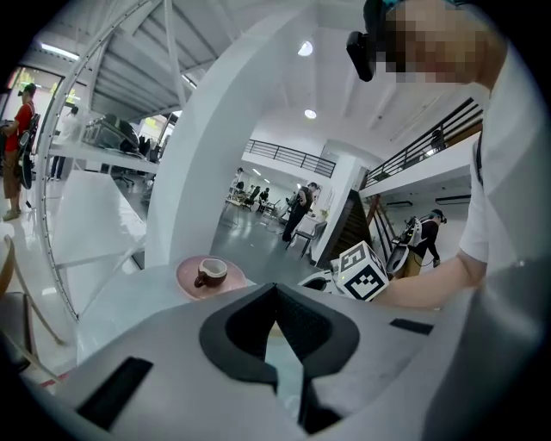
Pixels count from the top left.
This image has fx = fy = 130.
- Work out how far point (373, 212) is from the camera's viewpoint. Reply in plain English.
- The distance from the camera to point (373, 212) is 346.9 centimetres.
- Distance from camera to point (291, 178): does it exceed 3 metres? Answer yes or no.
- yes
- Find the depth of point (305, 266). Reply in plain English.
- In this image, the depth of point (305, 266) is roughly 213.8 centimetres.
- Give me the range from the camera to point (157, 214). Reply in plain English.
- Point (157, 214) lies at roughly 41.6 centimetres from the camera.
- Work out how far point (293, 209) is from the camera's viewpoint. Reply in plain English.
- Point (293, 209) is at a depth of 290.6 centimetres.
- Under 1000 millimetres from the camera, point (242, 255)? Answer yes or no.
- no
